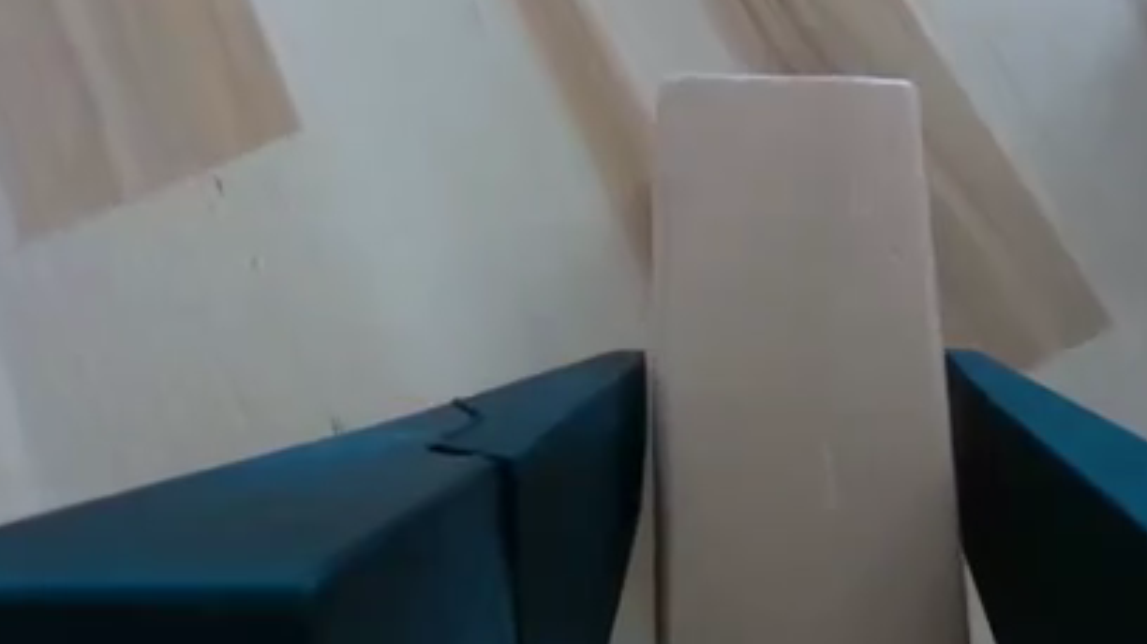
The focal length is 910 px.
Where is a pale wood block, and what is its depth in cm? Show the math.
Pixel: (813, 597)
Edge pixels: (657, 388), (943, 379)
Span in pixels = √((943 - 657)² + (388 - 379)²) = 286 px
Actual span ≈ 2.9 cm
Distance = focal length · actual span / span in pixels = 910 · 2.9 / 286 = 9.2 cm
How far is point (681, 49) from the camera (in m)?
0.131
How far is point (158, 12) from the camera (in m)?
0.129
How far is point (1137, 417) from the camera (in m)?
0.117
